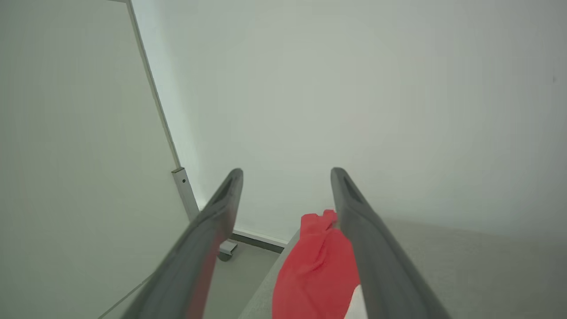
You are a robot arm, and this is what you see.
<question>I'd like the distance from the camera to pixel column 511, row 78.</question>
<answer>About 38.0 centimetres</answer>
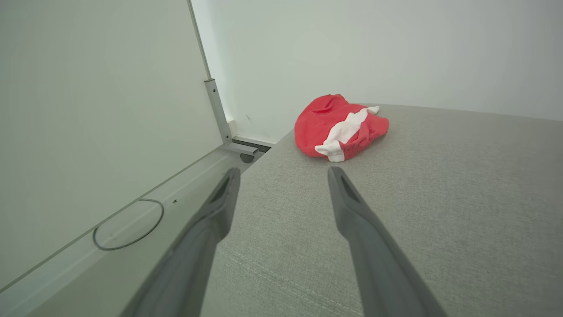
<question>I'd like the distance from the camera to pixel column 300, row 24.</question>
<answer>About 71.9 centimetres</answer>
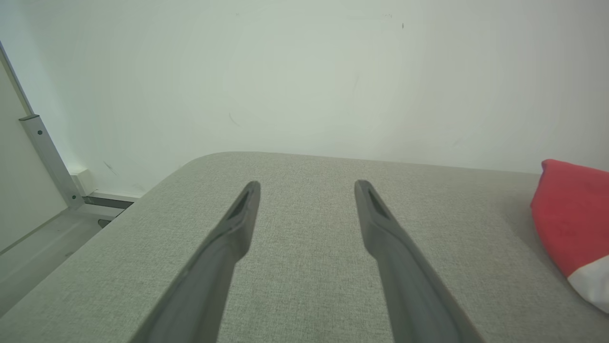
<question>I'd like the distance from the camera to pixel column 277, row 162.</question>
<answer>About 43.6 centimetres</answer>
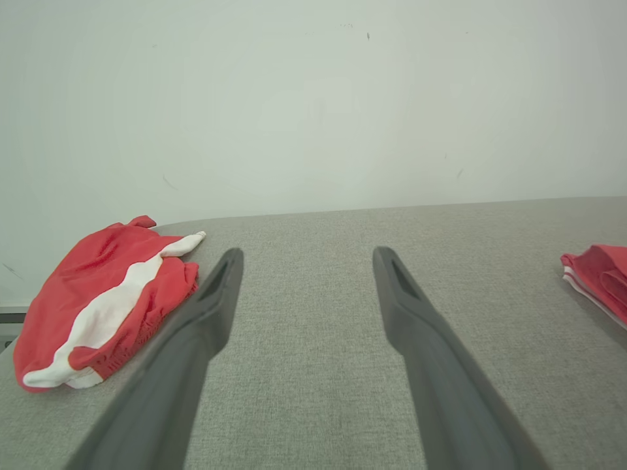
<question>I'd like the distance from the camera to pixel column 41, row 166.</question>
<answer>About 63.3 centimetres</answer>
